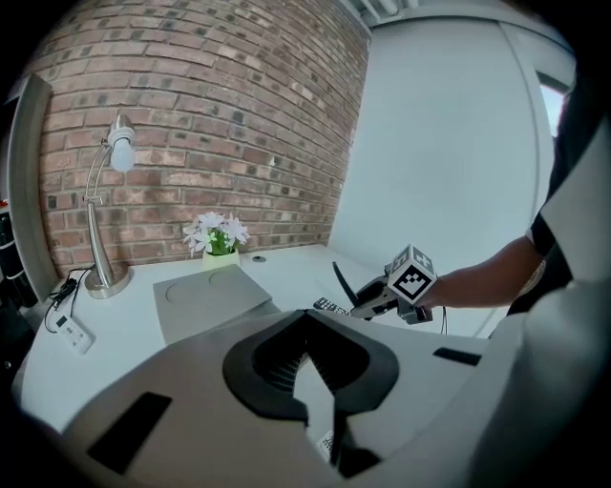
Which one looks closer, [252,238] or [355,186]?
[252,238]

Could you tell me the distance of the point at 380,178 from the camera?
2.379 ft

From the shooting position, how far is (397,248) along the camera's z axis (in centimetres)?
69.5

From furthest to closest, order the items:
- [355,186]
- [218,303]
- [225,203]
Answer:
[355,186]
[225,203]
[218,303]

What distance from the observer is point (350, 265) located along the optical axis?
0.74 m

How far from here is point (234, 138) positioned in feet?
1.32

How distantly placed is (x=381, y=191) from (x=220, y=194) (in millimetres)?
793

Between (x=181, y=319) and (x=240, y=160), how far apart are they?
500 mm

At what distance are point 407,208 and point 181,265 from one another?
101.7 centimetres

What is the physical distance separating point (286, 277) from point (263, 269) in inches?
3.83

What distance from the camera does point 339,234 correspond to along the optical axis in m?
0.96

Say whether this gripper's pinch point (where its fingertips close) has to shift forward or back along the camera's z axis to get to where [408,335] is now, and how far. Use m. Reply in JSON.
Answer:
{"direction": "back", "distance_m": 0.056}

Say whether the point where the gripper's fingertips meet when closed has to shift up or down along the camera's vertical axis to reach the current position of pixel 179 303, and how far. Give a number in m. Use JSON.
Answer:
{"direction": "down", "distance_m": 0.075}

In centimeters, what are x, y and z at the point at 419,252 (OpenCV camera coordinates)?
(22.8, 2.0, 23.8)

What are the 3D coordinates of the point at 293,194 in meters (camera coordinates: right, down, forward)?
(-0.045, -0.225, 0.666)

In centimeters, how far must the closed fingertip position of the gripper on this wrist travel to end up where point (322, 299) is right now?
33.2

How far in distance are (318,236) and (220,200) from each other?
0.62 m

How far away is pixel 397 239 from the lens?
69.3 cm

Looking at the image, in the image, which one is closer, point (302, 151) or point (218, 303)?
point (218, 303)

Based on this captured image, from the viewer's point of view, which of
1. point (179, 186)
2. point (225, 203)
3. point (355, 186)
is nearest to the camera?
point (179, 186)

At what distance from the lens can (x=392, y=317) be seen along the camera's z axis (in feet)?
1.36

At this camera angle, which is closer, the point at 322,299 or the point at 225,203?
the point at 322,299

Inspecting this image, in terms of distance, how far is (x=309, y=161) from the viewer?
0.65m

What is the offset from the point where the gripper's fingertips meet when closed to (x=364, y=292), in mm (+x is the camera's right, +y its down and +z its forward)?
(148, 75, 231)

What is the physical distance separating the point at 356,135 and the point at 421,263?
935mm

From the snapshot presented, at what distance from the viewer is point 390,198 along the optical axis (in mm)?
699

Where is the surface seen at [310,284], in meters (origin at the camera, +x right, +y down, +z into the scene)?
(0.028, 0.153, 0.504)
